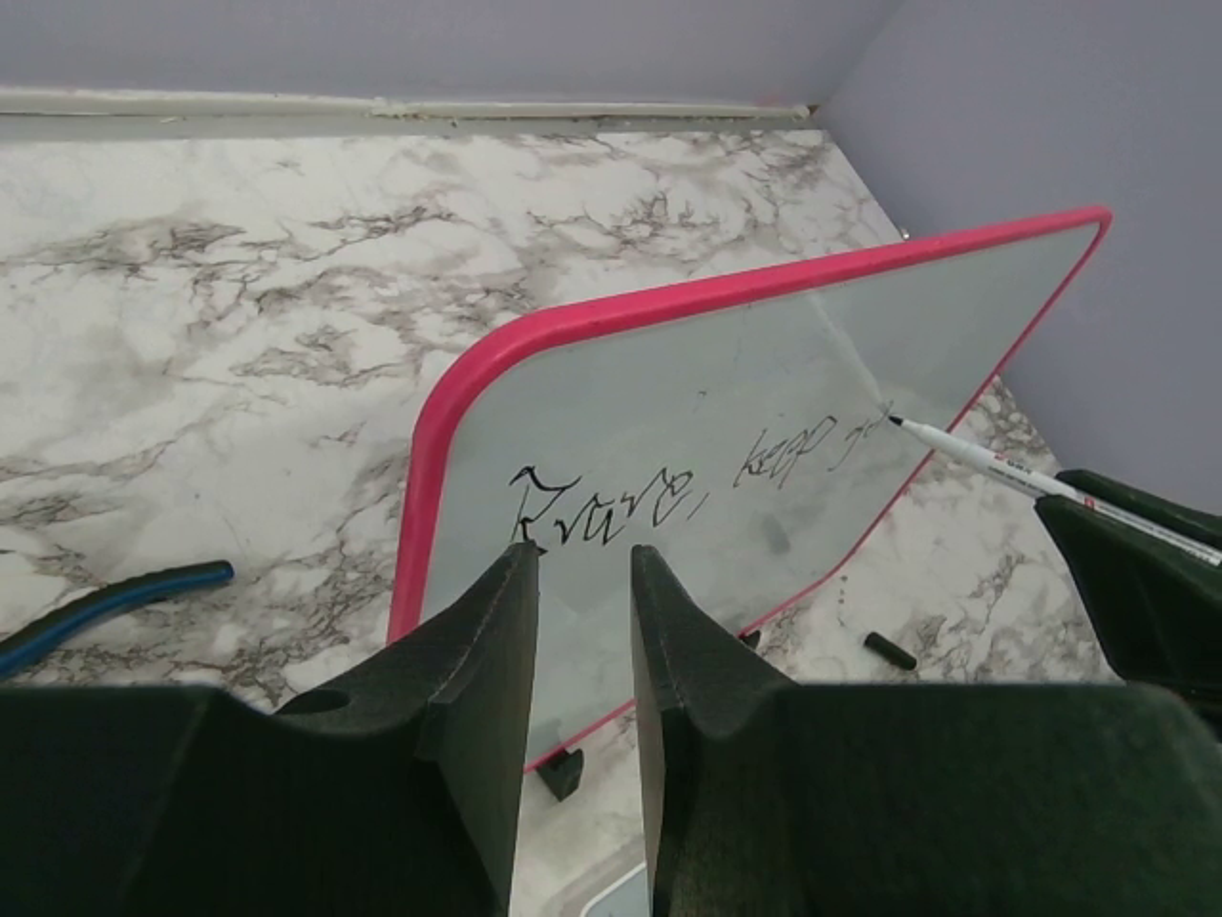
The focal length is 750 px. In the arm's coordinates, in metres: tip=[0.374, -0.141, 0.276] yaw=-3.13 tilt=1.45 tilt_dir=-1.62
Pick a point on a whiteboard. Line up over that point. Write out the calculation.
Whiteboard: at (697, 421)
Going straight down, the gripper lands at: (358, 777)
Gap right in the image ≈ 0.041 m
Gap up in the image ≈ 0.060 m
Image right, in the arm's axes = (cos(yaw), sin(yaw)) = (cos(-3.13), sin(-3.13)) = (-1.000, -0.012)
Image up, in the arm's axes = (-sin(yaw), cos(yaw)) = (0.012, -1.000)
Move = gap right · image right + gap up · image up = 0.041 · (-1.000, -0.012) + 0.060 · (0.012, -1.000) = (-0.040, -0.060) m
Target = tip + move = (0.374, -0.141) + (-0.040, -0.060) = (0.334, -0.201) m
Length of the move = √((-0.040)² + (-0.060)²) = 0.072 m
Lined up before the move (within 0.02 m)? 0.072 ≥ 0.02, so no
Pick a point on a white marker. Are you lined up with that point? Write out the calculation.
White marker: at (1003, 469)
Going straight down, the gripper lands at: (358, 777)
Gap right in the image ≈ 0.197 m
Gap up in the image ≈ 0.097 m
Image right, in the arm's axes = (cos(yaw), sin(yaw)) = (cos(-3.13), sin(-3.13)) = (-1.000, -0.012)
Image up, in the arm's axes = (-sin(yaw), cos(yaw)) = (0.012, -1.000)
Move = gap right · image right + gap up · image up = 0.197 · (-1.000, -0.012) + 0.097 · (0.012, -1.000) = (-0.196, -0.099) m
Target = tip + move = (0.374, -0.141) + (-0.196, -0.099) = (0.178, -0.240) m
Length of the move = √((-0.196)² + (-0.099)²) = 0.220 m
Lined up (within 0.02 m)? 0.220 ≥ 0.02, so no
